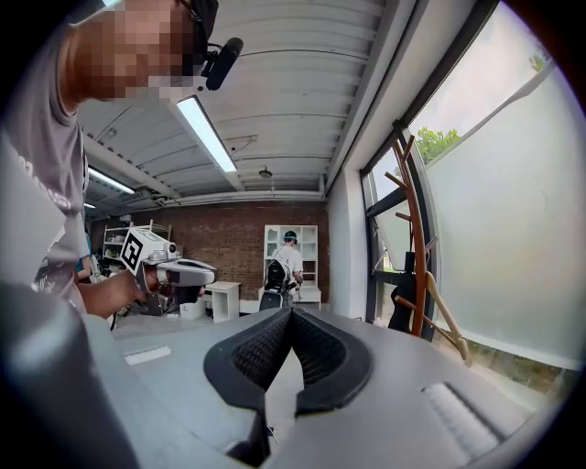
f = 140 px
Estimate the distance between the camera and the stand at [417, 239]. Measure in feet. Just the number. 1.1
Out of the spot at [196, 277] and the spot at [290, 116], which is closer in? spot at [196, 277]
Pick the farther one: the spot at [213, 285] or the spot at [275, 181]. spot at [275, 181]
depth of the spot at [303, 241]
Measure in feet. Just the number. 8.9
Estimate how far from the lens the spot at [375, 153] is. Measure in feet. Just the number. 4.9
